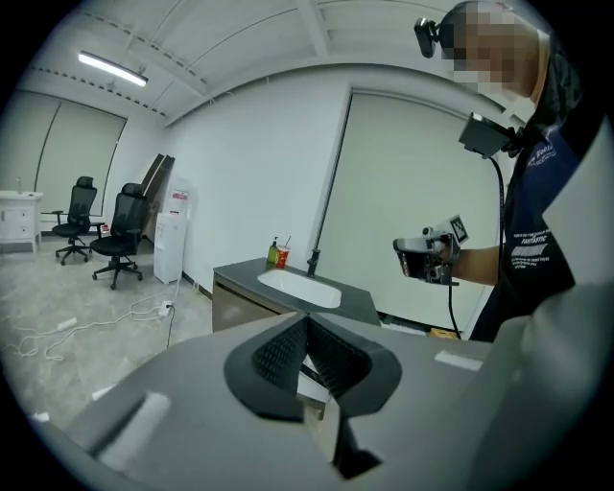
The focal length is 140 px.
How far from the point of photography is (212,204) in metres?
1.356

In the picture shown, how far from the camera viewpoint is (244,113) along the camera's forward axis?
48.73 inches

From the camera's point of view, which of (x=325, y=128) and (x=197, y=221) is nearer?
(x=325, y=128)

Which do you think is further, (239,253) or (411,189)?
(239,253)

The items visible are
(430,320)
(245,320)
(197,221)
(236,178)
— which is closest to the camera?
(245,320)

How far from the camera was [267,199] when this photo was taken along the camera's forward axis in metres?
1.131

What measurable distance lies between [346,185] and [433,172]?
0.713 metres

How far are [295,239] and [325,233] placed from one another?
258 millimetres

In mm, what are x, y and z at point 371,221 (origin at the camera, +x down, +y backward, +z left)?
(-166, -1024, -493)

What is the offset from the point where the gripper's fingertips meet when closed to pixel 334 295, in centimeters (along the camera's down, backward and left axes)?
(25.1, -69.1, -15.7)

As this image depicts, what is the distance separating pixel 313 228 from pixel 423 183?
926 millimetres

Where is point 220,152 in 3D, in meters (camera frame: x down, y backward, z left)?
(-1.016, -1.336, 0.959)

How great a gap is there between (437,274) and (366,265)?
819mm

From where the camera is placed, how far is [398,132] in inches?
35.95

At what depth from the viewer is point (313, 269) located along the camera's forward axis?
902mm

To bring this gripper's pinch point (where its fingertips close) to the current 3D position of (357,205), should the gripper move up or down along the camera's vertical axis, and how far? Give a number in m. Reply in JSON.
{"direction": "up", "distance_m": 0.342}

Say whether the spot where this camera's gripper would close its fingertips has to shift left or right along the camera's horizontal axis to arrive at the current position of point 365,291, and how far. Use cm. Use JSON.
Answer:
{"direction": "right", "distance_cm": 37.8}

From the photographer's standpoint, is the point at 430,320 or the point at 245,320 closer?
the point at 245,320

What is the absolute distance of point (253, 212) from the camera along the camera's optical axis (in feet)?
3.857

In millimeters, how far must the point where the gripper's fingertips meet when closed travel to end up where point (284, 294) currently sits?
532

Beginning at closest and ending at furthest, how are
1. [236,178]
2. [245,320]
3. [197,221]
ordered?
[245,320] → [236,178] → [197,221]

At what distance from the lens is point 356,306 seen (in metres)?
0.647

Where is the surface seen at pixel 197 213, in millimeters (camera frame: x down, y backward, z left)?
(-351, -1453, 1271)

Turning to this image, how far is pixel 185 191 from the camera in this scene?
137.9 centimetres

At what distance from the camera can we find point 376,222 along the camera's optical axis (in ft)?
3.322

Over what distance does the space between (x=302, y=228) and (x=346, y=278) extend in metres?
0.516

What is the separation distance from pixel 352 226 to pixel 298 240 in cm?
42.1
